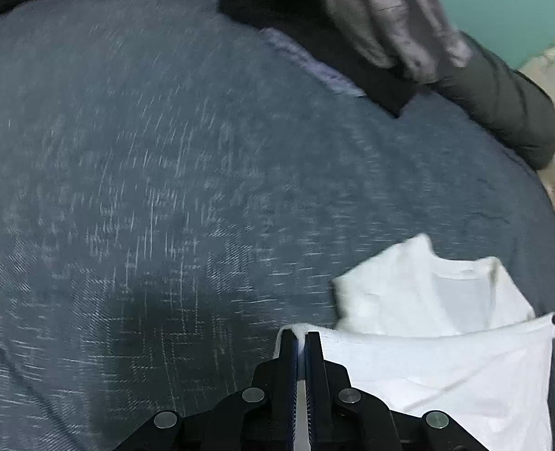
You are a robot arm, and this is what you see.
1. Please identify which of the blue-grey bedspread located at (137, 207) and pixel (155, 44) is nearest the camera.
The blue-grey bedspread located at (137, 207) is closer to the camera.
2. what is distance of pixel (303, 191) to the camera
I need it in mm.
That's 222 millimetres.
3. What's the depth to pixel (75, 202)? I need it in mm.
Looks like 144 millimetres.
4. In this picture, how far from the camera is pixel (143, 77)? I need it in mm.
Looks like 212 millimetres.
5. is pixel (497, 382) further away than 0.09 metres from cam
Yes
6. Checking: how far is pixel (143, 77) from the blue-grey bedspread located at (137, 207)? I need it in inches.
Estimated: 5.4 inches.
